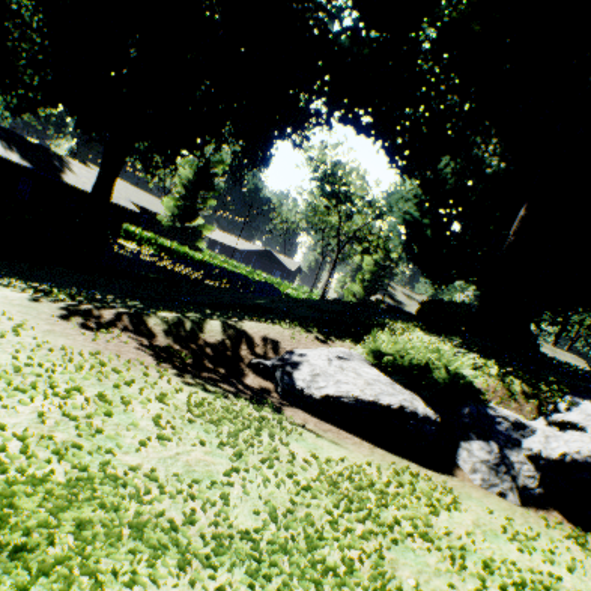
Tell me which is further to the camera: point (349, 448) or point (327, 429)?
point (327, 429)

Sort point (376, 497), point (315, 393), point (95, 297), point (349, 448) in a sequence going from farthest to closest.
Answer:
point (95, 297)
point (315, 393)
point (349, 448)
point (376, 497)

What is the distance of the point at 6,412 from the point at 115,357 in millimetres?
3487

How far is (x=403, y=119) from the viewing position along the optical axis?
2865 centimetres

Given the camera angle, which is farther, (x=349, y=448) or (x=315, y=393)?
(x=315, y=393)

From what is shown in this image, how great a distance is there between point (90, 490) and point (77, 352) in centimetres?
427

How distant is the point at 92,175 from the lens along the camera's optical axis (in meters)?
49.3

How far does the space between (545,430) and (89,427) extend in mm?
10104

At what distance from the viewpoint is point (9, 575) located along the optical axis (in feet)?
9.37

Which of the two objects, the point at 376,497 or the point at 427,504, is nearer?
the point at 376,497

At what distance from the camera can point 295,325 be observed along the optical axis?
13946 millimetres

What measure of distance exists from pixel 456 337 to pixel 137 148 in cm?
3905

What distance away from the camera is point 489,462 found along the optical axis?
996 cm

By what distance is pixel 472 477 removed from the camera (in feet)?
32.2

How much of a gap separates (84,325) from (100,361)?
2.24m

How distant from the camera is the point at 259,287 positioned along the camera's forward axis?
35.6 metres

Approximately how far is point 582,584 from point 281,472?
4712 millimetres

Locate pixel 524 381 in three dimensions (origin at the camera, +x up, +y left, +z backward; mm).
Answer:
(-2399, -6124, -13167)

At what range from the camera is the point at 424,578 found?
16.7ft

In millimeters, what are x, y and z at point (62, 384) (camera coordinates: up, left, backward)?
(-1241, 3215, -6331)

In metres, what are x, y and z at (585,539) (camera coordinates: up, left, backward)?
(-4.58, -5.39, -8.78)

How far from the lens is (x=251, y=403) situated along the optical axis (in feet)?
29.5

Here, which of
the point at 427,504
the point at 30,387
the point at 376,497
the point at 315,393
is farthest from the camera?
the point at 315,393
